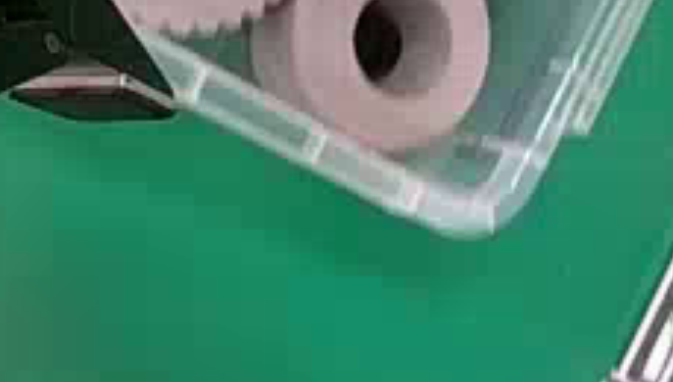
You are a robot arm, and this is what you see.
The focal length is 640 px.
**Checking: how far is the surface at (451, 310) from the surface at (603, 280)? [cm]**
15.3

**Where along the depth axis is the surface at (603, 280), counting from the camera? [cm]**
51.0

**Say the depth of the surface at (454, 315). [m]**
0.458

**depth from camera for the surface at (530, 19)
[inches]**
12.8

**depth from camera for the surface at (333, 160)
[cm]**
25.1

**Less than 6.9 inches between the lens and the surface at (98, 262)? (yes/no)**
no

